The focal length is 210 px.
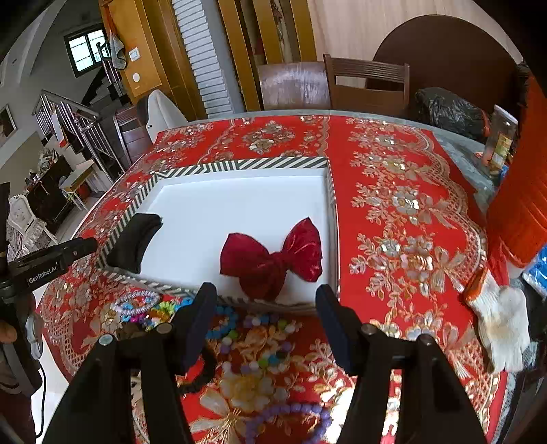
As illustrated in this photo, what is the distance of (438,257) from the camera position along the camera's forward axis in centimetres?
19.3

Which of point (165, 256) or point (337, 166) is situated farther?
point (337, 166)

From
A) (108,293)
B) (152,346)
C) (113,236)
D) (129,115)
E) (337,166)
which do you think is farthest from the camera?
(129,115)

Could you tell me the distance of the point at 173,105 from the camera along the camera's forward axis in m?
0.861

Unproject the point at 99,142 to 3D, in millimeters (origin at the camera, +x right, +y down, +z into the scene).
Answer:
(-1854, -1025, 1639)

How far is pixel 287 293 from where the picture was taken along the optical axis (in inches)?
8.15

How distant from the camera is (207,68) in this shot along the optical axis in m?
0.867

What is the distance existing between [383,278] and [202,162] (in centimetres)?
40.5

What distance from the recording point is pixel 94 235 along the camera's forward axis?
0.350 meters

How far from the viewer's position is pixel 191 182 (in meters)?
0.373

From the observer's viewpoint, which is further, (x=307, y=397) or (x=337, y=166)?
(x=337, y=166)

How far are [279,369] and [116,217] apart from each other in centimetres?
42.3

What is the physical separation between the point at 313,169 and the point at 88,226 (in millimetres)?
524

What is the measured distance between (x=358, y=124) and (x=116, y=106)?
3772 mm

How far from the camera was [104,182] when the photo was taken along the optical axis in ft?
6.617

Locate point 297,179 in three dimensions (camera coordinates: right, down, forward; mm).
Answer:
(53, -85, 322)

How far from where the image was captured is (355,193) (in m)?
0.287

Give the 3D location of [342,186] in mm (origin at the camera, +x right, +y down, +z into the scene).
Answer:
(120, -73, 300)

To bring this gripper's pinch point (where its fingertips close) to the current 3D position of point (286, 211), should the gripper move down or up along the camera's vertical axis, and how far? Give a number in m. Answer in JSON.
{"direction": "up", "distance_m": 0.066}

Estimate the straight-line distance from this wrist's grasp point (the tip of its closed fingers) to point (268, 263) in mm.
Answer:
83

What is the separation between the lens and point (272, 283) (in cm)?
20.4

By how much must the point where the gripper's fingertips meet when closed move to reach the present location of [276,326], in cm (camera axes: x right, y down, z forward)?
(1.0, 5.4, 6.1)

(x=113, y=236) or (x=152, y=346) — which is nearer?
(x=152, y=346)

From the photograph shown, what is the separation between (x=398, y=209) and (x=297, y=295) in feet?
0.627

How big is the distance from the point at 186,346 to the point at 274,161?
0.979 feet

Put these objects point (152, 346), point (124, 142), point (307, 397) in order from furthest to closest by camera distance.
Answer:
point (124, 142) > point (307, 397) > point (152, 346)

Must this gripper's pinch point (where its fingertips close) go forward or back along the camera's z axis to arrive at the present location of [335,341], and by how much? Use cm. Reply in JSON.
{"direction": "back", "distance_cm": 5.0}
